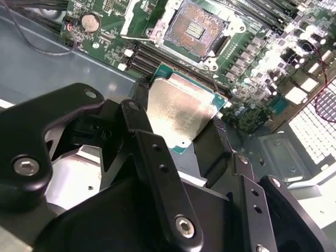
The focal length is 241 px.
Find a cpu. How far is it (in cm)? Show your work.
Position in the image: (182, 114)
Edges: (149, 87), (203, 127)
Apparent size = √((203 − 149)² + (127 − 87)²) = 67 px
True size ≈ 4.3 cm
Distance from the camera = focal length × true size / apparent size = 241 × 4.3 / 67 = 15.5 cm
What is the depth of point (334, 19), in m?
0.273
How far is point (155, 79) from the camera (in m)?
0.140
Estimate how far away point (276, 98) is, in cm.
33.2
